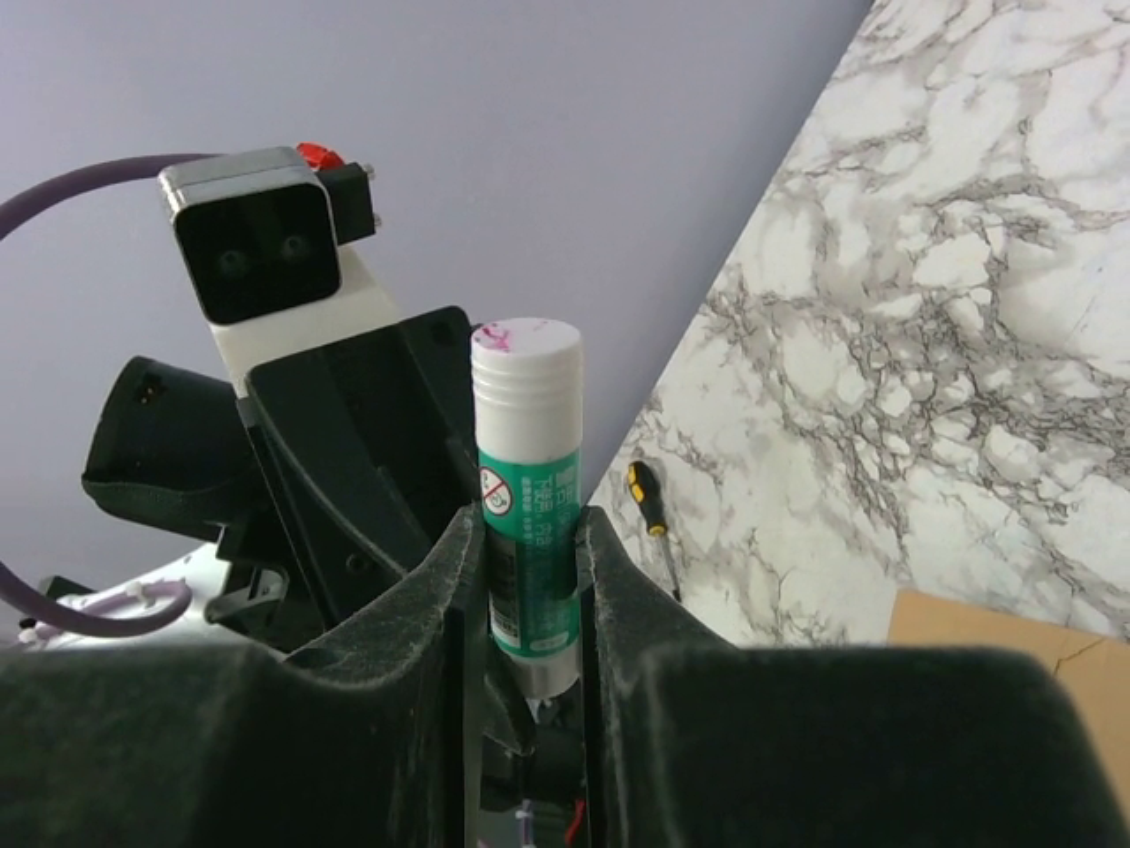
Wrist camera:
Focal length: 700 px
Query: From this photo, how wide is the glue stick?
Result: 0.7 inches
